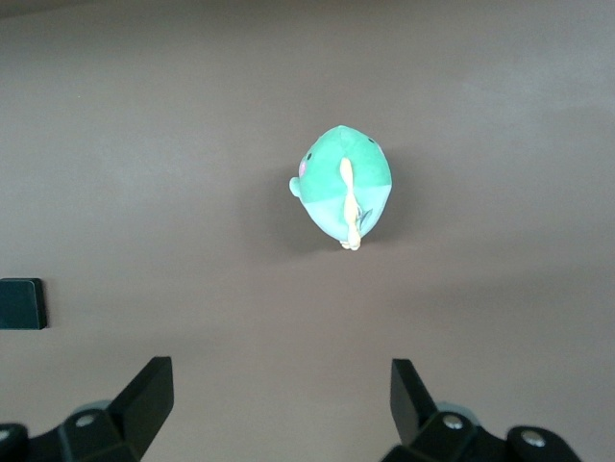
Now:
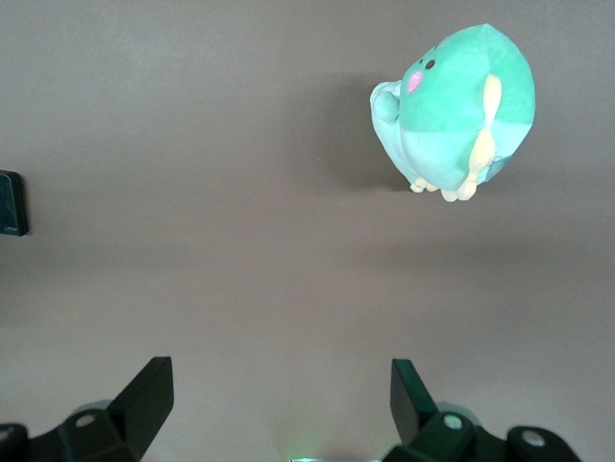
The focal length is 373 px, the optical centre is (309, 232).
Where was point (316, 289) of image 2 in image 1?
[286, 345]
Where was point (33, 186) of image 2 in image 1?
[51, 287]
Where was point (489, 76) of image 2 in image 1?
[343, 158]
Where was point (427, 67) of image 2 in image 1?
[308, 158]
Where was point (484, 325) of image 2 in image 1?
[442, 360]
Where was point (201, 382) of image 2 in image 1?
[197, 449]
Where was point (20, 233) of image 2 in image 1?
[40, 327]
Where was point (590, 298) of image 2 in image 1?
[531, 321]
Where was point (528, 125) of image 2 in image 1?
[385, 186]
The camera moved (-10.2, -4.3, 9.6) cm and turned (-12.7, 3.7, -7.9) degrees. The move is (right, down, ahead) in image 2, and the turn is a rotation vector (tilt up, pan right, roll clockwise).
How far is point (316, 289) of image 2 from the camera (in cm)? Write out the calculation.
Match in image 1: (286, 345)
Lens distortion: small
Without the rotation = (286, 345) rotated by (12.7, -3.7, 7.9) degrees = (254, 254)
Disparity in x = 254 - 316 = -62 px
Pixels from centre = 254 - 309 = -55 px
Depth = (focal length * move right - pixels from centre * move ahead) / disparity = (373 * (-10.2) - (-55) * 9.6) / (-62) = (-3804.6 - (-528)) / (-62) = -3276.6 / (-62) = 52.8 cm
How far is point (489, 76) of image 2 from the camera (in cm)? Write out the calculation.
Match in image 1: (343, 158)
Lens distortion: small
Without the rotation = (343, 158) rotated by (12.7, -3.7, 7.9) degrees = (337, 72)
Disparity in x = 337 - 489 = -152 px
Pixels from centre = 337 - 309 = 28 px
Depth = (focal length * move right - pixels from centre * move ahead) / disparity = (373 * (-10.2) - 28 * 9.6) / (-152) = (-3804.6 - 268.8) / (-152) = -4073.4 / (-152) = 26.8 cm
